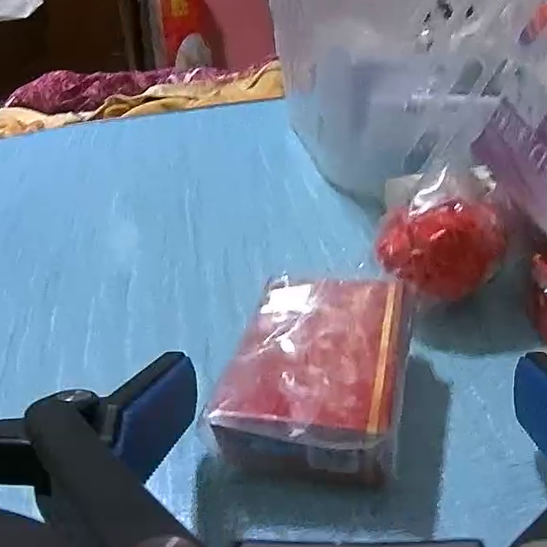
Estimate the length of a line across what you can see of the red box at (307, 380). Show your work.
Actual size ≈ 4.8 cm
Endpoints: (296, 471), (320, 279)
Size in the image = √((320 − 296)² + (471 − 279)²) = 193 px
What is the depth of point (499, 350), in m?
0.198
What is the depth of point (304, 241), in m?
0.257
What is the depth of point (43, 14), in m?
2.097
